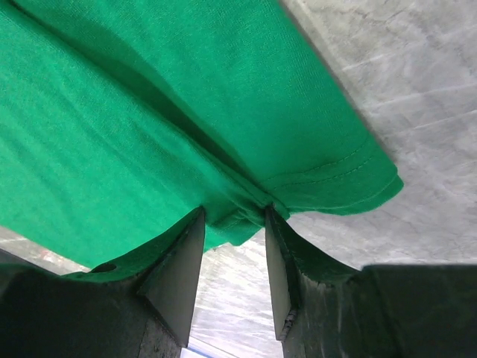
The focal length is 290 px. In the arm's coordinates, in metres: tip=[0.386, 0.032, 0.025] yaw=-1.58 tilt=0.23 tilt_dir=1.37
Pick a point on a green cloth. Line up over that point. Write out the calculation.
Green cloth: pixel (147, 111)
Where the gripper would land: (235, 208)
Gap right in the picture ~ -0.038 m
Gap up in the picture ~ 0.050 m
Picture right, in the arm's axes = (cos(yaw), sin(yaw)) = (cos(-1.58), sin(-1.58)) = (-0.009, -1.000)
Picture up, in the arm's axes = (-sin(yaw), cos(yaw)) = (1.000, -0.009)
Move = gap right * picture right + gap up * picture up = -0.038 * (-0.009, -1.000) + 0.050 * (1.000, -0.009) = (0.050, 0.038) m
Target = tip + move = (0.386, 0.032) + (0.050, 0.038) = (0.436, 0.070) m
Length of the move = sqrt(0.050**2 + 0.038**2) = 0.063 m
Lined up before moving (within 0.02 m)? 0.063 >= 0.02, so no
